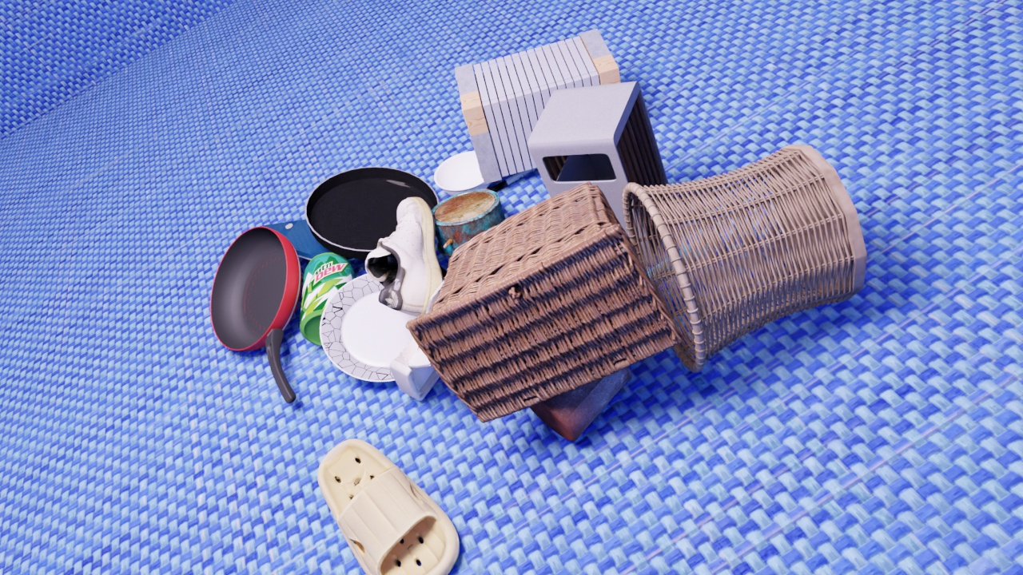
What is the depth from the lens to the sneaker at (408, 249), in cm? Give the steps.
Edges: (408, 197), (408, 313)
Actual size parallel to the image plane ≈ 17.2 cm
Size in the image = 313 - 197 = 116 px
Focal length ≈ 730 px
Depth = focal length × actual size / size in the image = 730 × 17.2 / 116 = 108.2 cm
